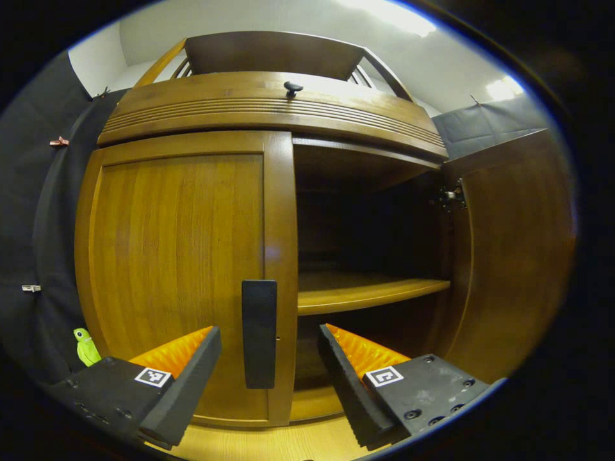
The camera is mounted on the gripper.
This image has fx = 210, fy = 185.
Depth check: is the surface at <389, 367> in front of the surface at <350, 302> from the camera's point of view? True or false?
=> true
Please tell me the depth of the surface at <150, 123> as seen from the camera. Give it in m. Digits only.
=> 0.171
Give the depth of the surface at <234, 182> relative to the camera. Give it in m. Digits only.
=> 0.198
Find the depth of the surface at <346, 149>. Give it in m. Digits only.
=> 0.251
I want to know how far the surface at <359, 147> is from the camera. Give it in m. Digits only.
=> 0.256
